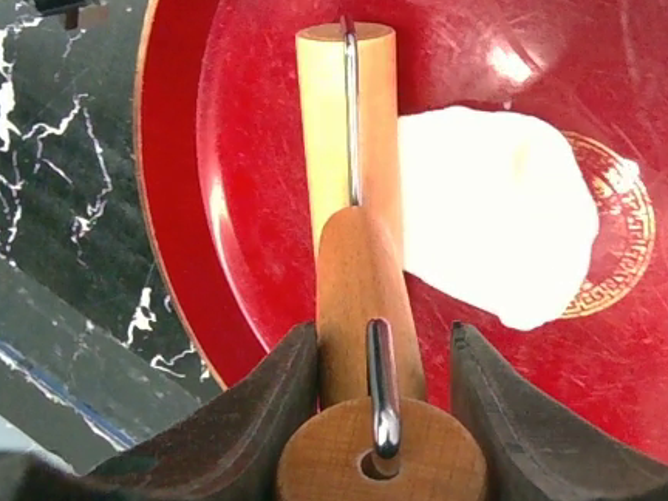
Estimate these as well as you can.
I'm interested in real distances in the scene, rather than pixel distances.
[INFO] range the point at (x=602, y=70) to the point at (x=334, y=327): 12.0 centimeters
[INFO] estimated depth of the point at (x=64, y=189): 32.2 centimeters
[INFO] distance from camera to the point at (x=613, y=351): 23.3 centimeters
[INFO] farther one between the point at (x=520, y=56) and the point at (x=59, y=214): the point at (x=59, y=214)
[INFO] point-to-point distance the point at (x=613, y=351)–the point at (x=59, y=214): 25.6 centimeters
